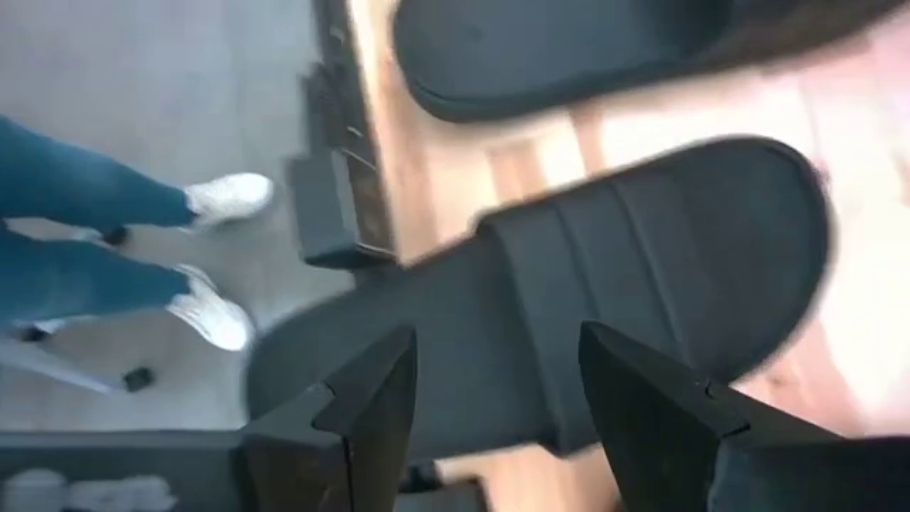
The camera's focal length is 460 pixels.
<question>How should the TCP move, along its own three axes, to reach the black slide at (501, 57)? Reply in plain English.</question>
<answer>Travel 0.9 cm right, 6.8 cm up and 12.5 cm forward.</answer>
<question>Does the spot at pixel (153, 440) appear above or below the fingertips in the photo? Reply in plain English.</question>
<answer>In the photo, the spot at pixel (153, 440) is below the fingertips.</answer>
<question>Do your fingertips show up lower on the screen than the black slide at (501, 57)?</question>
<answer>Yes.</answer>
